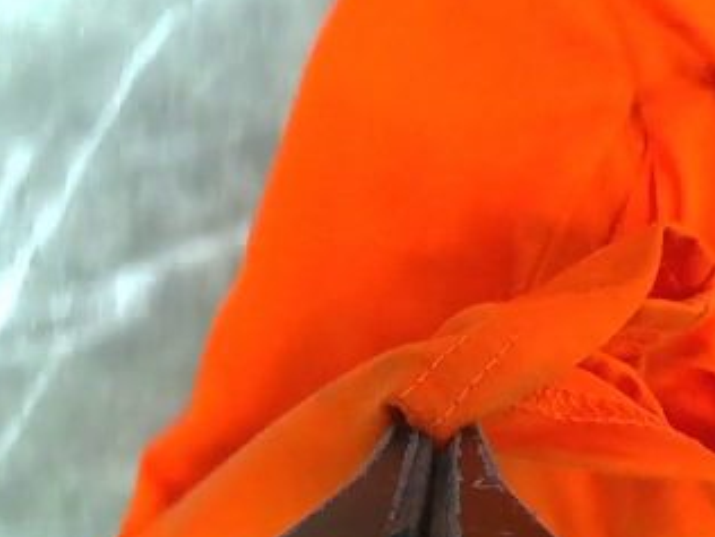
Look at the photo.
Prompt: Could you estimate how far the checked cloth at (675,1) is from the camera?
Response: Checked cloth not found.

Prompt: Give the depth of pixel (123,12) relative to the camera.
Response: Approx. 244 millimetres.

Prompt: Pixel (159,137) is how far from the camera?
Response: Approx. 253 millimetres.

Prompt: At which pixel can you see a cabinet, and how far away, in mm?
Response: No cabinet in this image.

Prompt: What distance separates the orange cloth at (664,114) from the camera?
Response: Approx. 266 millimetres.

